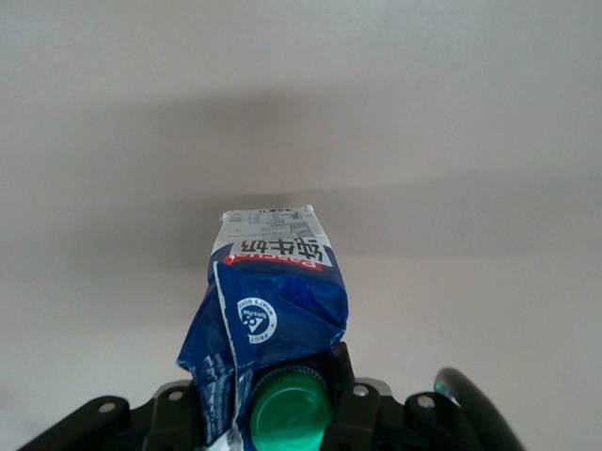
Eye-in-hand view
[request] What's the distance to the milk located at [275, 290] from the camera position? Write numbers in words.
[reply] Fourteen centimetres
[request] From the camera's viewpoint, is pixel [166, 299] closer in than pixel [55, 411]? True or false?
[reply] True
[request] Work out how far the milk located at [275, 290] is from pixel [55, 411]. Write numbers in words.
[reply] Sixty-one centimetres
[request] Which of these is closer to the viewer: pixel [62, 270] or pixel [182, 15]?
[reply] Pixel [182, 15]
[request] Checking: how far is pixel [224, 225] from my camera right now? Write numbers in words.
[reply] Twenty-two centimetres
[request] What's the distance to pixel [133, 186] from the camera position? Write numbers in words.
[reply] Thirty-eight centimetres
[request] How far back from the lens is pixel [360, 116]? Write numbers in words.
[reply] Thirty-four centimetres
